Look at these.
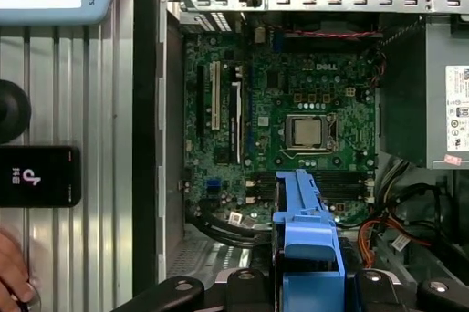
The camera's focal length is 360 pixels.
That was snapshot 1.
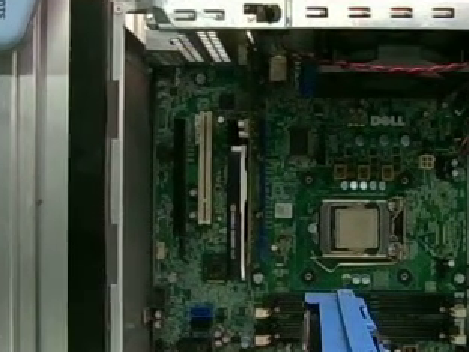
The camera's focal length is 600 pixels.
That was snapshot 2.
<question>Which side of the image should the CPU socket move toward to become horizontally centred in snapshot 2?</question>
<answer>Left</answer>
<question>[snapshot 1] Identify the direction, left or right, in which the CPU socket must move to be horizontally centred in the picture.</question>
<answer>Left</answer>
